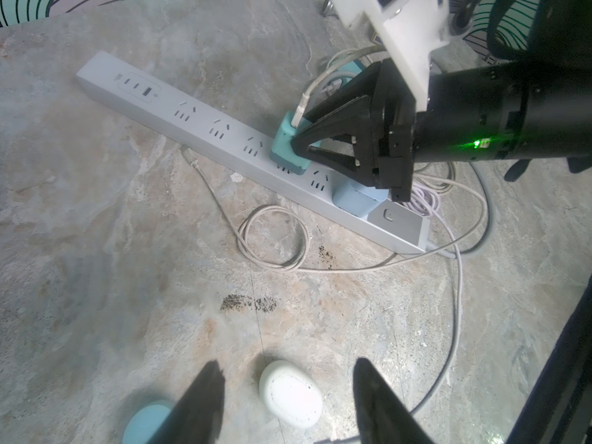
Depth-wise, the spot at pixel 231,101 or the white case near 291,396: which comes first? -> The white case near 291,396.
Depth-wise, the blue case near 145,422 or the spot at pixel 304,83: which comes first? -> The blue case near 145,422.
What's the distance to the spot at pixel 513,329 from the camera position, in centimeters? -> 31.7 cm.
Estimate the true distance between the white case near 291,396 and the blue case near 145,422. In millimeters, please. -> 118 mm.
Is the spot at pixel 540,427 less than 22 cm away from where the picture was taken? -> No.
